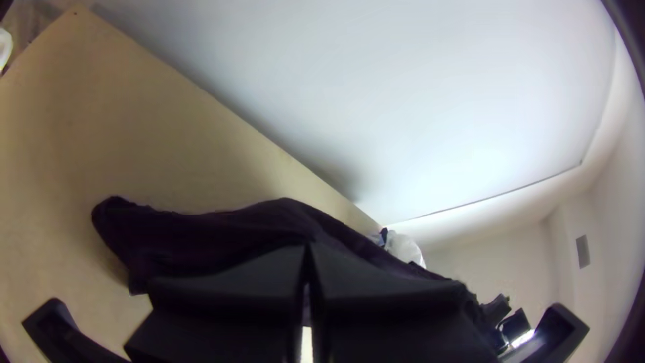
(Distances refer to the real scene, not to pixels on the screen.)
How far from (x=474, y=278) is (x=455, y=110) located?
1.610 m

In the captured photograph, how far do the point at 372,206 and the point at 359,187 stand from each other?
203 millimetres

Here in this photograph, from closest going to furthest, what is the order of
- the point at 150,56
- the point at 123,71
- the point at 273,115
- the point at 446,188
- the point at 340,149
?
1. the point at 123,71
2. the point at 150,56
3. the point at 273,115
4. the point at 340,149
5. the point at 446,188

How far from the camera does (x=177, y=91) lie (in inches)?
13.43

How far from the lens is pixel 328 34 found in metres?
0.384

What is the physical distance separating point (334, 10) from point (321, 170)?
0.557 meters

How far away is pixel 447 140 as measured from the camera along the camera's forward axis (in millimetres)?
624

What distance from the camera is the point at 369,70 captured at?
45.3 centimetres

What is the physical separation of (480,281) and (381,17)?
1943 millimetres

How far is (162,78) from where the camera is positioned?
1.039 ft

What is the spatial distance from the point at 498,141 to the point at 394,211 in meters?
0.642

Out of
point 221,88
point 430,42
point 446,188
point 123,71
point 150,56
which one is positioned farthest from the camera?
point 446,188

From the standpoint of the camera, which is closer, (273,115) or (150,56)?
(150,56)

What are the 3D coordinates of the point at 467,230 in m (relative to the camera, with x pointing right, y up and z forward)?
(1.200, -0.328, 1.394)

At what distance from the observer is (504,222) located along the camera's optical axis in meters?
1.263

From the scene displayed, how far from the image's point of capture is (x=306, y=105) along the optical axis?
561 mm

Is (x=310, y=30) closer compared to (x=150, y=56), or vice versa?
(x=150, y=56)

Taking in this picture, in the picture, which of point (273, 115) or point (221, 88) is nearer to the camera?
point (221, 88)

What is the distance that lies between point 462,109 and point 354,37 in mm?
363

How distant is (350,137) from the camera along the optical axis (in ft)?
2.161

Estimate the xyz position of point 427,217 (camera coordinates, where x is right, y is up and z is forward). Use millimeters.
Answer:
(685, -178, 1173)

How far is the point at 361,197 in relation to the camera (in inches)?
39.35

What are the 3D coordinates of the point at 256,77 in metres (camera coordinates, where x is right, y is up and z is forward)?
(-0.113, 0.249, 0.486)
